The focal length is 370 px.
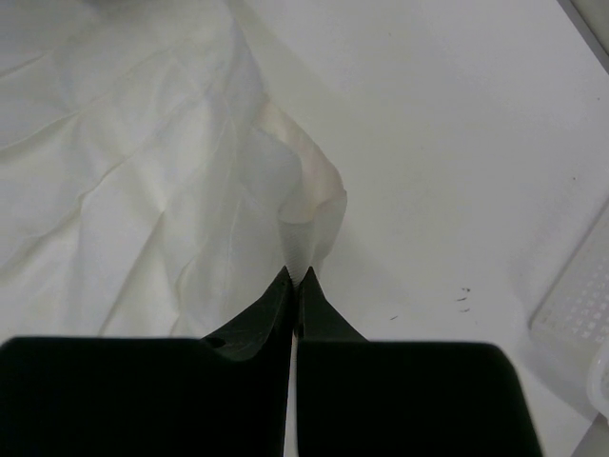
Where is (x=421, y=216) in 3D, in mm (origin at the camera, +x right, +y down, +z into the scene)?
(105, -9, 362)

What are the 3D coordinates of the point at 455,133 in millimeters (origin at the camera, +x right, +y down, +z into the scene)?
(138, -89, 361)

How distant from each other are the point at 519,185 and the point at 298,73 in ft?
0.850

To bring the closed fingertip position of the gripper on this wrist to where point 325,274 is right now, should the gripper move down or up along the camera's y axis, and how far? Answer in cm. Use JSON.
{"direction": "down", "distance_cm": 2.5}

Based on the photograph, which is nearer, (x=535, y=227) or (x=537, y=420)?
(x=535, y=227)

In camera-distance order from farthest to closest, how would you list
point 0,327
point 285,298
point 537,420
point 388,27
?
point 537,420
point 388,27
point 0,327
point 285,298

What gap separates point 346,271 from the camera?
0.346 meters

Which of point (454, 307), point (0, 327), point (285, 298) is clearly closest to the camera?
point (285, 298)

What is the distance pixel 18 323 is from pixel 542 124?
1.666 feet

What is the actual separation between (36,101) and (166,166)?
0.094 meters

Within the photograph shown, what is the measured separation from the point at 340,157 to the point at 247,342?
26.8 cm

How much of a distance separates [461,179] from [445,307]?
0.435 feet

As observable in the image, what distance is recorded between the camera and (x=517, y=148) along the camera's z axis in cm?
38.6

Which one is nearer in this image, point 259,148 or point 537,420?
point 259,148

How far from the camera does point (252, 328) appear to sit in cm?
8.4

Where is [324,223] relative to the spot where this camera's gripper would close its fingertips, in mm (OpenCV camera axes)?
(16, -21, 182)

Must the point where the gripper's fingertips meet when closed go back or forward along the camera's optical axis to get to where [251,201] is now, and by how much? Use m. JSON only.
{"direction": "forward", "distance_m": 0.156}

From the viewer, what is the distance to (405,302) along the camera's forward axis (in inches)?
14.59

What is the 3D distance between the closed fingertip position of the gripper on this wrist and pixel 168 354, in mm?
116

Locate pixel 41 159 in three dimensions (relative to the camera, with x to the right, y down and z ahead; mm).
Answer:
(-193, -47, 262)

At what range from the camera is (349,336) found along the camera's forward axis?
8.0 centimetres

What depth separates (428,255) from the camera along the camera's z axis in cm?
37.1

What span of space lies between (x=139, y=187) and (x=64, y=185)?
5.1 centimetres

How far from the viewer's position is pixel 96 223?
0.277m

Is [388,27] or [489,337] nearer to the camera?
[388,27]

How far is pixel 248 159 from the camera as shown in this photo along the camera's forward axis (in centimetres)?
30.1

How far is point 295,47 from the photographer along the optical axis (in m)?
0.304
